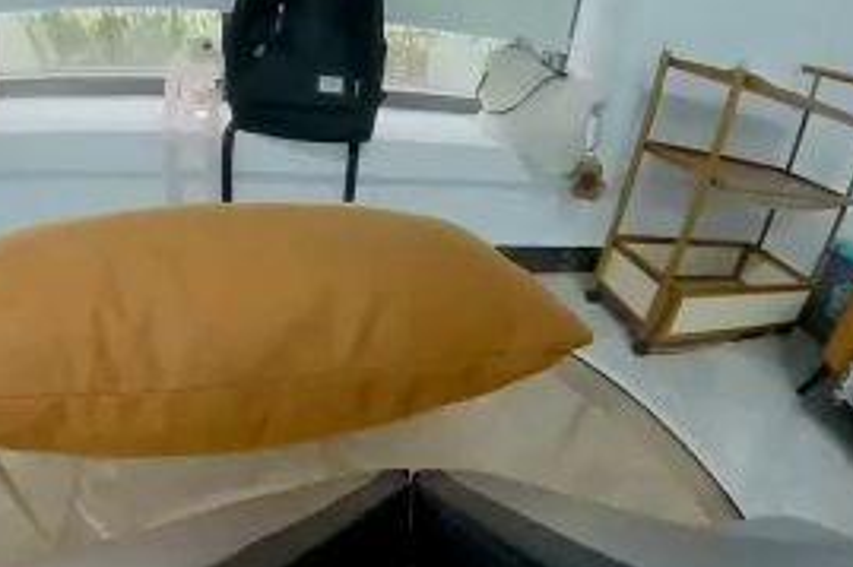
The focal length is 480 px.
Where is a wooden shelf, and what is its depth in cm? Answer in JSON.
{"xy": [740, 182], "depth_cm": 88.9}
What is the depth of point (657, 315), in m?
1.008
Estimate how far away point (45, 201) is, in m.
0.904
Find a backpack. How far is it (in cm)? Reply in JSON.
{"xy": [306, 14], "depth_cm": 87.6}
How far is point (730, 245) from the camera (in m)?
1.329
